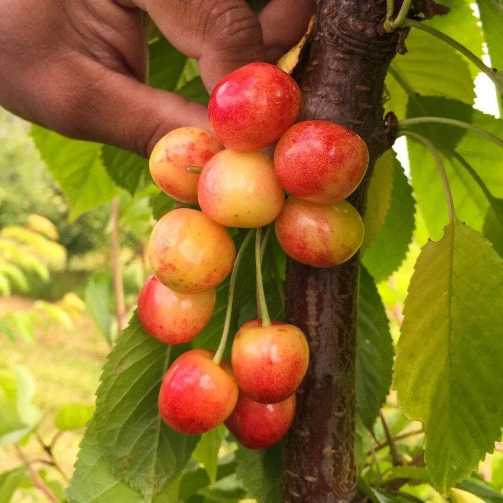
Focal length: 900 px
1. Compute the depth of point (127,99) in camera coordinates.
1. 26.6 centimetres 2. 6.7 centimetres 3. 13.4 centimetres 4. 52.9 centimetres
1. 26.6 centimetres
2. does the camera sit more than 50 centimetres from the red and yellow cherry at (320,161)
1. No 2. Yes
1. No
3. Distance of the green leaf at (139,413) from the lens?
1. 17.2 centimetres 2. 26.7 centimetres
2. 26.7 centimetres
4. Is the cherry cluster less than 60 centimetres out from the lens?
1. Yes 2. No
1. Yes
